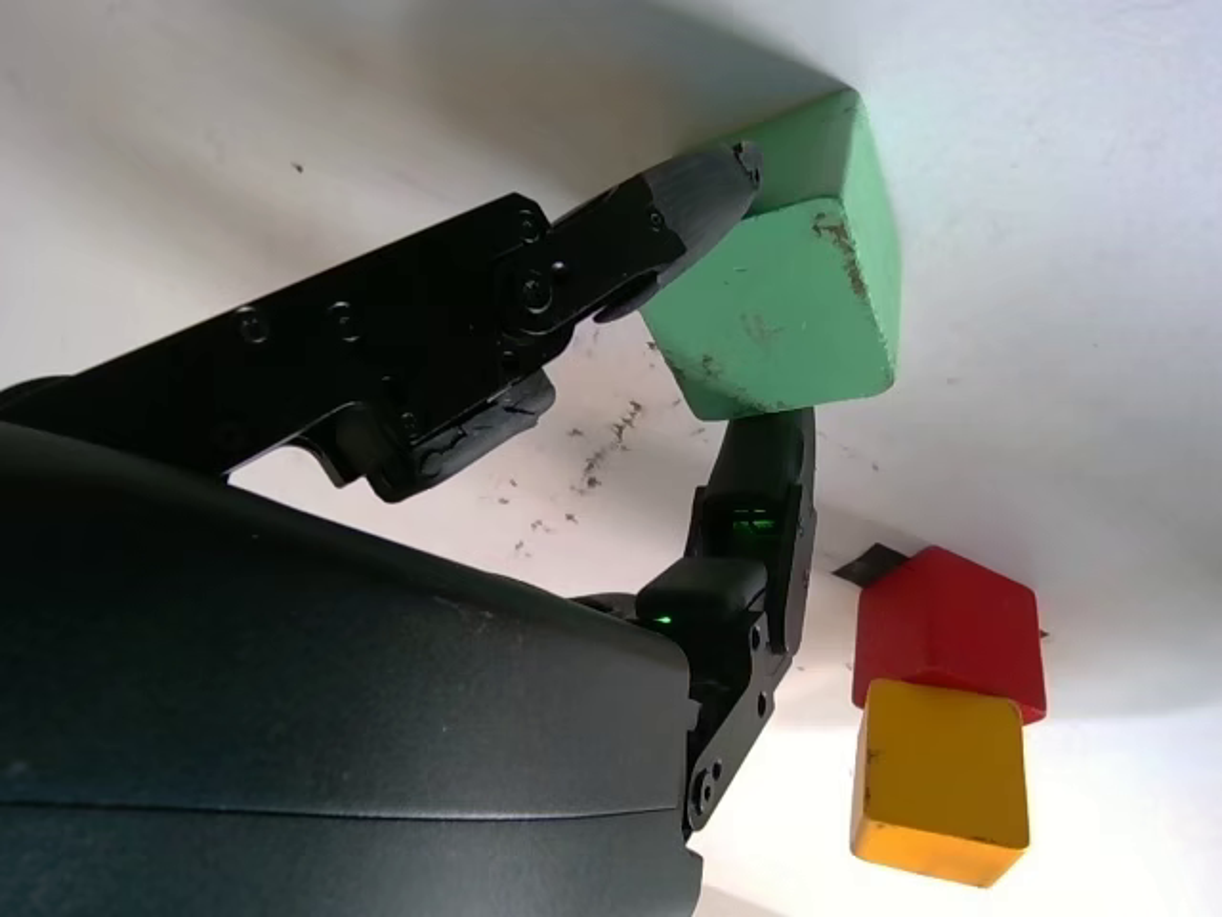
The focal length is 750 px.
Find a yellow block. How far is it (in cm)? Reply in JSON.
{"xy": [940, 793], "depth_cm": 22.3}
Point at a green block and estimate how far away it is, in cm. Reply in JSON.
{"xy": [829, 253], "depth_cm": 13.0}
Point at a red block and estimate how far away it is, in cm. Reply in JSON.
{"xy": [944, 621], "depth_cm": 25.0}
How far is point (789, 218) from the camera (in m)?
0.127
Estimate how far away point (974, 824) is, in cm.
21.7
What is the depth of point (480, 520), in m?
0.336
